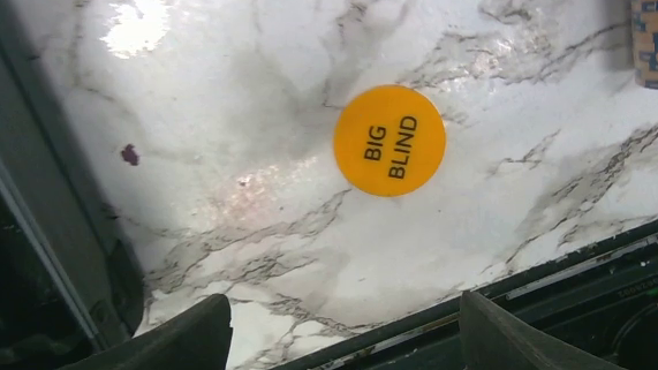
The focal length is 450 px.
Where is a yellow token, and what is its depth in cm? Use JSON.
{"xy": [388, 134], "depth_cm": 19.5}
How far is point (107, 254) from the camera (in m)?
0.200
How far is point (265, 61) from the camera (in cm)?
18.0
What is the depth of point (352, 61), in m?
0.181
